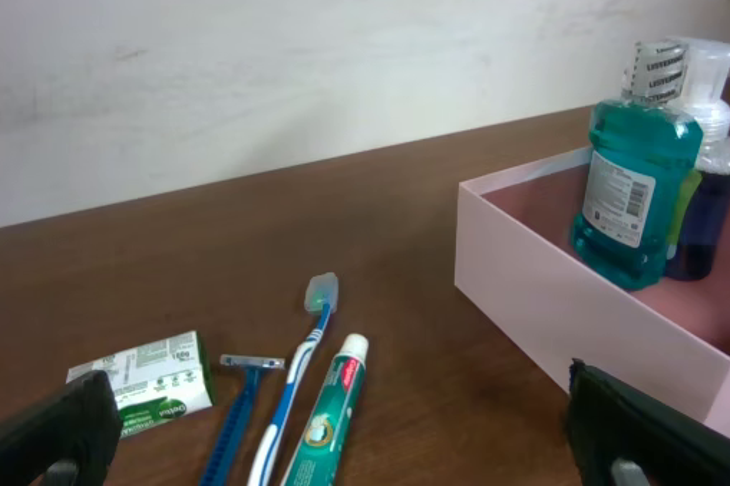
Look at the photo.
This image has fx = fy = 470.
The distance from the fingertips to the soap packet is 24 cm.
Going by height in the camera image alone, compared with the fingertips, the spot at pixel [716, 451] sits lower.
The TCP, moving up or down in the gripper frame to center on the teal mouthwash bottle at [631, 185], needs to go 4 cm down.
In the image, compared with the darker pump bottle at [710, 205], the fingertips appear lower.
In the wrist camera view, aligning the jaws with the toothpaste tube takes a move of 1 cm to the left and 14 cm down.
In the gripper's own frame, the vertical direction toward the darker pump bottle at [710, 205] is down.
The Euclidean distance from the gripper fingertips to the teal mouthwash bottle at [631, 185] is 31 cm.
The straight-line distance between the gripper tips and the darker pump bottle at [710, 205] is 35 cm.
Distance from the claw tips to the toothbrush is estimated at 23 cm.
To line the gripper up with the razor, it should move 6 cm to the left and 16 cm down.
